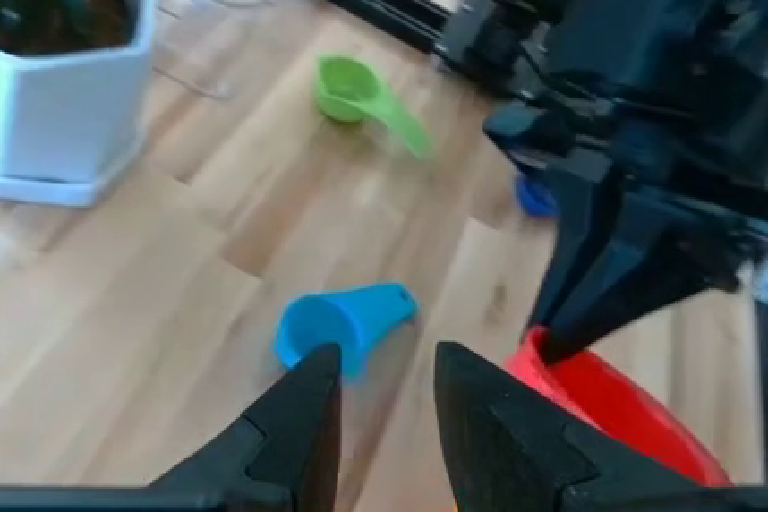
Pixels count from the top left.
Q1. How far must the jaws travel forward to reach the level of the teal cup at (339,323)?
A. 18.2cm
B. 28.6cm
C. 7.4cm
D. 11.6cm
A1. B.

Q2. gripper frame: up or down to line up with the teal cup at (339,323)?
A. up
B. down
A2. B.

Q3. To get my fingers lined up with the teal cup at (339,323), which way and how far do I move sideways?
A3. 1.3cm to the left

